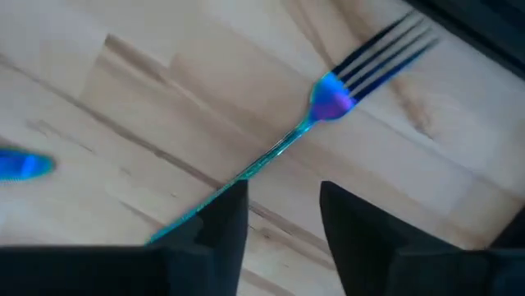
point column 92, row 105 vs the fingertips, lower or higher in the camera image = higher
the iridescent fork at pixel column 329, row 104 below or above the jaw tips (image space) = above
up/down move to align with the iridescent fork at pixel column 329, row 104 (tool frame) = up by 24 millimetres
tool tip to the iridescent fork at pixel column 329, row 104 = 70 millimetres
